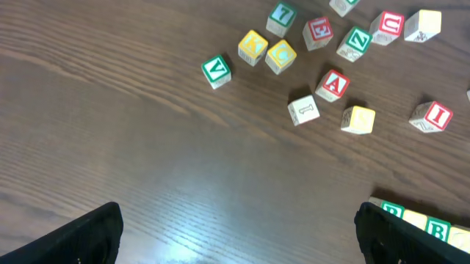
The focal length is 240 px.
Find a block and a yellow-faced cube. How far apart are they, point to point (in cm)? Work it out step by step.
Block: at (431, 116), depth ~ 31.0 cm
Yellow-faced cube: at (253, 44), depth ~ 32.0 cm
Difference across the image ~ 25.3 cm
Depth difference = 32.0 - 31.0 = 1.0 cm
Straight-line distance = sqrt(difference across the image**2 + depth difference**2) = sqrt(25.3**2 + 1.0**2) = 25.3 cm
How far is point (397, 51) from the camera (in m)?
0.349
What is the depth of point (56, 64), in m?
0.350
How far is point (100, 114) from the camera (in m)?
0.343
